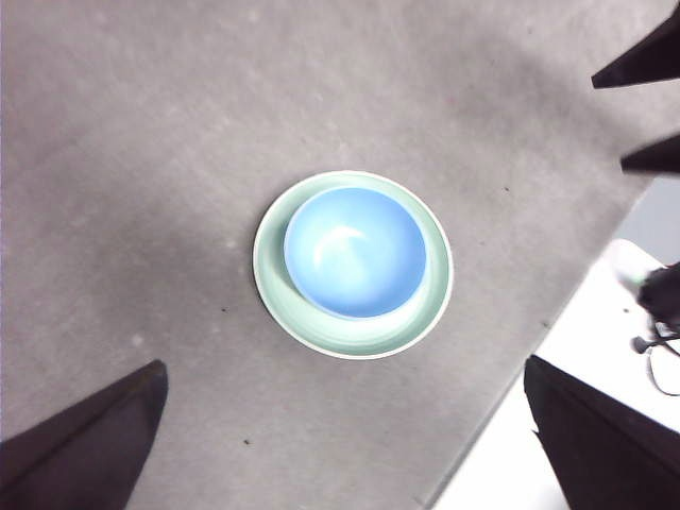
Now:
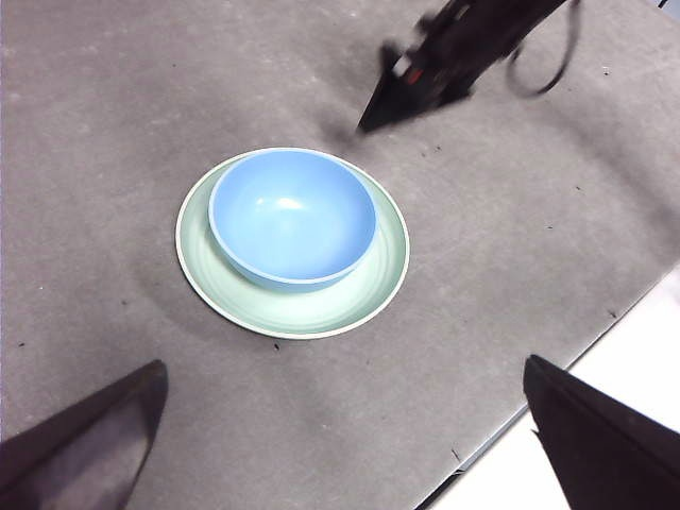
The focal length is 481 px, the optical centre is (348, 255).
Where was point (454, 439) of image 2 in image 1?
[413, 487]
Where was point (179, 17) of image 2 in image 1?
[67, 77]
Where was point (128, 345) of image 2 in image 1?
hidden
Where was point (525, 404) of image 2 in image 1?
[472, 436]
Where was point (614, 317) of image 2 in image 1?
[546, 326]
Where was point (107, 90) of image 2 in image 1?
[17, 198]
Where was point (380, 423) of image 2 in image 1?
[349, 490]
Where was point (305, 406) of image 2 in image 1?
[282, 492]
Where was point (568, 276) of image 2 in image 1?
[503, 295]
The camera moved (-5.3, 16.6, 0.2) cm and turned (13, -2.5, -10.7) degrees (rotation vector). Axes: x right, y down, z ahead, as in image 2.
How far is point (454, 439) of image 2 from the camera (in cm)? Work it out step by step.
Match in image 1: (413, 487)
Lens distortion: small
Without the rotation = (413, 487) rotated by (-13, 2.5, 10.7) degrees = (384, 655)
Parallax in y = 655 - 439 = 216 px
Pixels from centre = 655 - 255 = 400 px
Depth = (focal length * move down - pixels from centre * move ahead) / parallax = (481 * 16.6 - 400 * 0.2) / 216 = (7984.6 - 80) / 216 = 7904.6 / 216 = 36.6 cm
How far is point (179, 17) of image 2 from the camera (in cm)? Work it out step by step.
Match in image 1: (67, 77)
Lens distortion: small
Without the rotation = (67, 77) rotated by (-13, 2.5, 10.7) degrees = (136, 153)
Parallax in y = 153 - 17 = 136 px
Pixels from centre = 153 - 255 = -102 px
Depth = (focal length * move down - pixels from centre * move ahead) / parallax = (481 * 16.6 - (-102) * 0.2) / 136 = (7984.6 - (-20.4)) / 136 = 8005 / 136 = 58.9 cm
